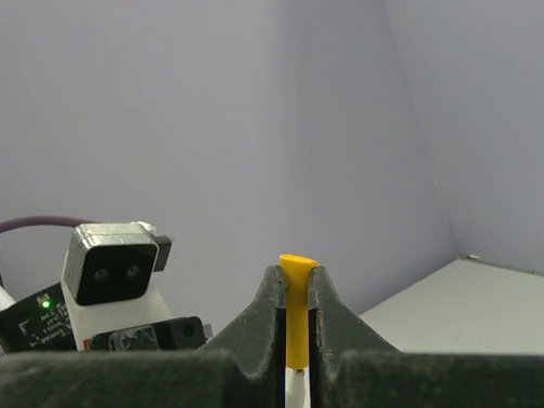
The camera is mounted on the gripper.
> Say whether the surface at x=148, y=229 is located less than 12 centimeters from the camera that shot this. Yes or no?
No
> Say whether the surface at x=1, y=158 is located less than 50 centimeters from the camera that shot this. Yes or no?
No
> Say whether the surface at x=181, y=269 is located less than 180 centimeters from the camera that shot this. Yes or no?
Yes
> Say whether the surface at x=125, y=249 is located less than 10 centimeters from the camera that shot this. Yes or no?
No
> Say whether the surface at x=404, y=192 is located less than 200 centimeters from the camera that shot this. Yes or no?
Yes
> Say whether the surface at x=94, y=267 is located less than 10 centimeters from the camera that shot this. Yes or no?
No
